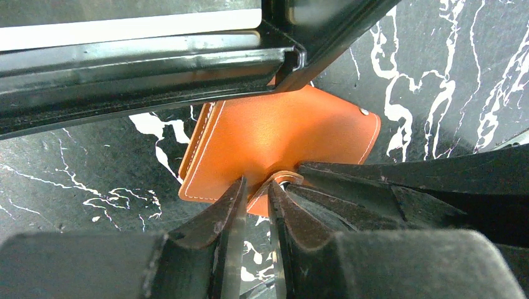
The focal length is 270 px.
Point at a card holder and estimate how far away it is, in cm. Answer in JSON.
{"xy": [280, 133], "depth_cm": 14.0}
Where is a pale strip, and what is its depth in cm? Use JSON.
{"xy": [125, 30], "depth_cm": 8.1}
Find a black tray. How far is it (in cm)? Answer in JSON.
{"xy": [156, 60], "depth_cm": 7.7}
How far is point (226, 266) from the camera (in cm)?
8.0
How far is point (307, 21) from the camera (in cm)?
8.1
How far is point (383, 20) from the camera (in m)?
0.148
